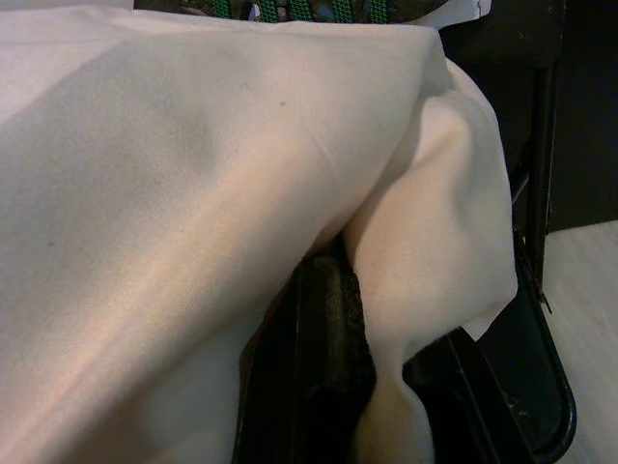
How far into the scene is point (171, 362), counting from the camera? Reply in plain English.
Answer: Approximately 2.3 inches.
Need depth of point (289, 255) from the camera. Reply in plain English.
Answer: 2.7 inches, roughly.
Please report the distance between the lens and point (273, 111). Reply in plain English.
Answer: Approximately 2.9 inches.
What's the depth of point (216, 334) in this frame? Reply in plain English.
Answer: 2.4 inches from the camera.
Guess how far point (107, 86) is from the lens. Reply in plain English.
Answer: Around 2.7 inches.
